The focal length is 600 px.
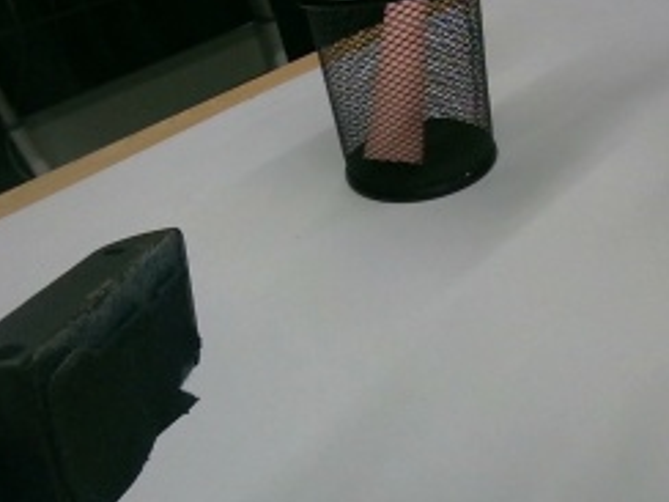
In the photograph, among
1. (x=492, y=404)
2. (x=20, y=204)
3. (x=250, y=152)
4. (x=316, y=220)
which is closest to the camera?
(x=492, y=404)

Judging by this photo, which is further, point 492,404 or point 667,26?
point 667,26

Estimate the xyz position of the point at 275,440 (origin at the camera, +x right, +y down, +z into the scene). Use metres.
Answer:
(-0.019, 0.063, 0.198)

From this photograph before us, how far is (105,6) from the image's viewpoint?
5.739ft

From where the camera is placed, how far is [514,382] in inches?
7.51

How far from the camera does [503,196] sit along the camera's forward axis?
0.284 meters

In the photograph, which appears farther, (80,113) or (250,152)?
(80,113)

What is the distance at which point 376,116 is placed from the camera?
28.1cm

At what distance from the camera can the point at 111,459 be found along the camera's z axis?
78mm

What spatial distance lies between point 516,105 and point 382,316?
0.653 feet

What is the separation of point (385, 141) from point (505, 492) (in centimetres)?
17.6

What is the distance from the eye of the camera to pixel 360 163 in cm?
30.4

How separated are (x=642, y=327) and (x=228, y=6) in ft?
6.179

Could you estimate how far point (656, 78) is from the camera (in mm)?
351

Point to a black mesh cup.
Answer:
(404, 83)

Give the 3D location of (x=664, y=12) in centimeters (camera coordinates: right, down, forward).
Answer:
(25.7, -18.7, 44.1)

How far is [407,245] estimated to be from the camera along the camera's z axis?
0.269 meters

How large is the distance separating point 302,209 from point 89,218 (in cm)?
13.8
